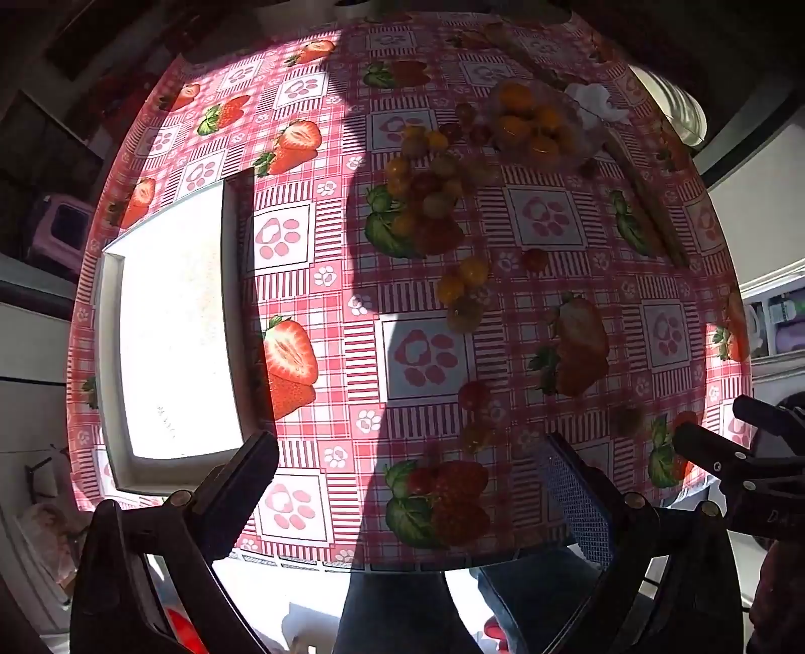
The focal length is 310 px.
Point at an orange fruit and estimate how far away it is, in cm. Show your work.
Pixel: (473, 268)
Opposite edges: (473, 255), (473, 287)
Apparent size = 287 - 255 = 32 px
Real size ≈ 2.5 cm
Distance from the camera = focal length * real size / apparent size = 310 * 2.5 / 32 = 24.2 cm
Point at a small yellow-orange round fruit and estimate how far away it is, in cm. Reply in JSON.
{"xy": [398, 166], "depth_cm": 24.9}
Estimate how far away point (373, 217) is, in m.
0.262
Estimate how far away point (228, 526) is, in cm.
6.6
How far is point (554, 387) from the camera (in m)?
0.236
